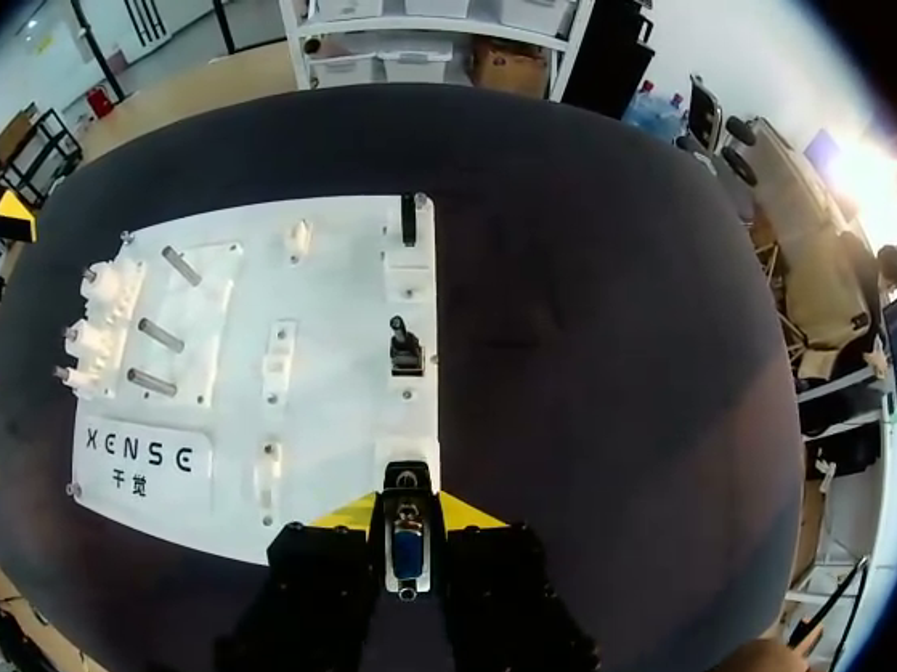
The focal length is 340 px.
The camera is 0.19 meters above the table.
